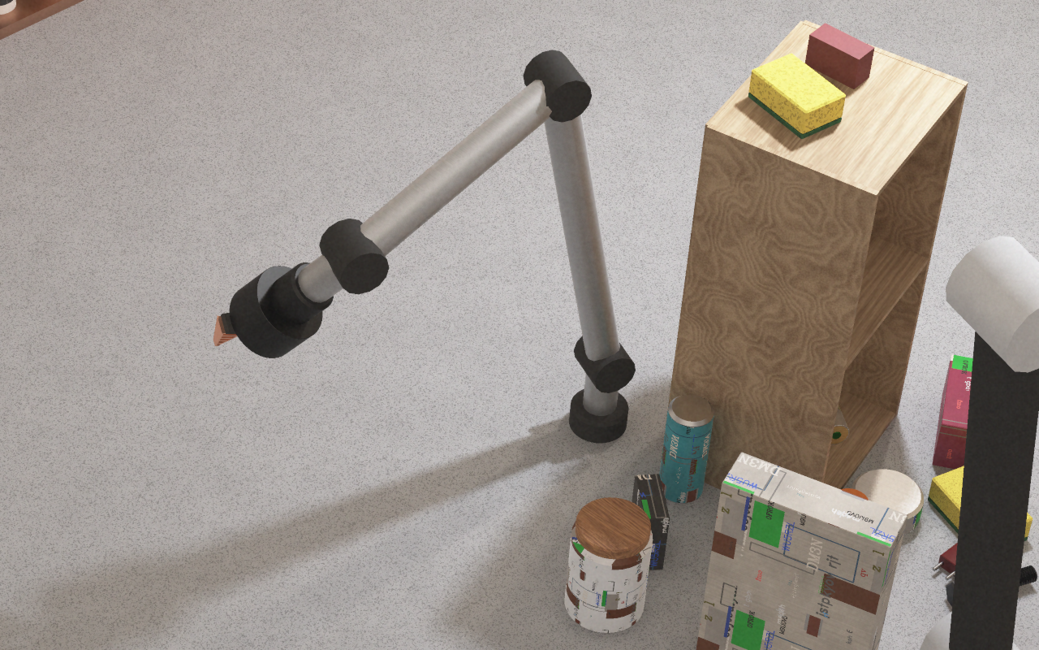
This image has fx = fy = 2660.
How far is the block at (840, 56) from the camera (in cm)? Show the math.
Real size ≈ 7.3 cm
Edge pixels: (809, 40), (869, 71)
Size in pixels = √((869 − 809)² + (71 − 40)²) = 68 px
Depth = focal length × real size ÷ size in pixels = 2660 × 7.3 ÷ 68 = 285.6 cm
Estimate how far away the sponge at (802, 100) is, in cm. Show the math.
Real size ≈ 10.0 cm
Edge pixels: (760, 66), (833, 124)
Size in pixels = √((833 − 760)² + (124 − 66)²) = 93 px
Depth = focal length × real size ÷ size in pixels = 2660 × 10.0 ÷ 93 = 286.0 cm
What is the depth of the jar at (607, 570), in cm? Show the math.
Real size ≈ 15.2 cm
Edge pixels: (599, 631), (617, 498)
Size in pixels = √((617 − 599)² + (631 − 498)²) = 134 px
Depth = focal length × real size ÷ size in pixels = 2660 × 15.2 ÷ 134 = 301.7 cm
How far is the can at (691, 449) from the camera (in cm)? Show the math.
Real size ≈ 5.2 cm
Edge pixels: (663, 445), (708, 452)
Size in pixels = √((708 − 663)² + (452 − 445)²) = 46 px
Depth = focal length × real size ÷ size in pixels = 2660 × 5.2 ÷ 46 = 300.7 cm
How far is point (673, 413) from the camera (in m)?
3.034
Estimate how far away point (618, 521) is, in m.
2.900
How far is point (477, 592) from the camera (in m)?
2.992
